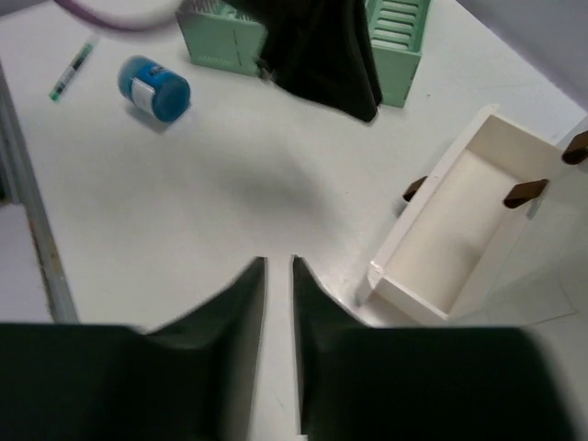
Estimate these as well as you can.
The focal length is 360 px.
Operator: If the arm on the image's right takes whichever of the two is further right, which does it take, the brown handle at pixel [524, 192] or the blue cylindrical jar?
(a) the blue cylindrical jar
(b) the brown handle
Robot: (b)
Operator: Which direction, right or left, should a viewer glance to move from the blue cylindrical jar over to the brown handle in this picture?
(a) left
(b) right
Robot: (b)
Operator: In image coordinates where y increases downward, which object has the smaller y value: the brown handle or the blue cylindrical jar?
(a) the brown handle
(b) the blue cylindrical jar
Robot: (b)
